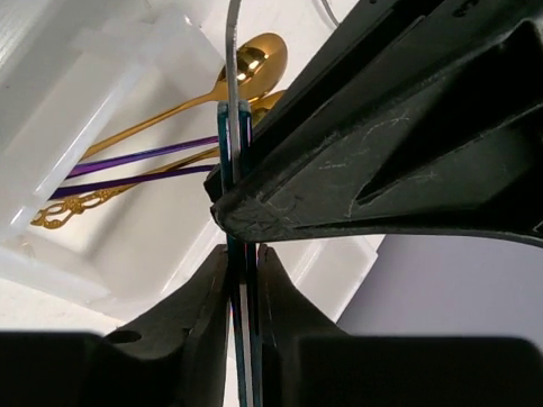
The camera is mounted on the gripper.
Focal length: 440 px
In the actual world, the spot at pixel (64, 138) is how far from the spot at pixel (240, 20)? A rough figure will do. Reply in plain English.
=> Approximately 8 inches.
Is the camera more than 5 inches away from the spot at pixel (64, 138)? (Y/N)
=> Y
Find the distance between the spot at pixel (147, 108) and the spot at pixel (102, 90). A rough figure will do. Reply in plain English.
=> Close to 4 inches.
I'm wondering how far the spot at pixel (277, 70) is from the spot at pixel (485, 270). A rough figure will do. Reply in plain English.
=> Looks like 19 inches.
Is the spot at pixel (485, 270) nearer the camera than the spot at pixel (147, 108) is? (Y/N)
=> N
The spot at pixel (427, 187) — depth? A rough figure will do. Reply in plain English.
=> Roughly 4 inches.
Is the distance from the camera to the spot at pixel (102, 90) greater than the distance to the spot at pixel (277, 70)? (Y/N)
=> N
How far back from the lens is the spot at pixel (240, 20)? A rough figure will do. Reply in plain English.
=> The depth is 14 inches.
